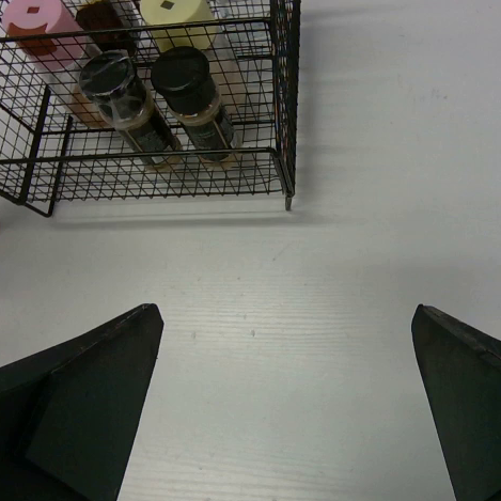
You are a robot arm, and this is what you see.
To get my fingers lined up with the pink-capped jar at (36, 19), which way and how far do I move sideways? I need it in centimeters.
18.3 centimeters left.

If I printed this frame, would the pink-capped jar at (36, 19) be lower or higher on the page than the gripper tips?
Higher.

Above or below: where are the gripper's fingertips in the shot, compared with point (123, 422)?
Above.

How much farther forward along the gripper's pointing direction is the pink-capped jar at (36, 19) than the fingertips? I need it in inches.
About 9.7 inches.

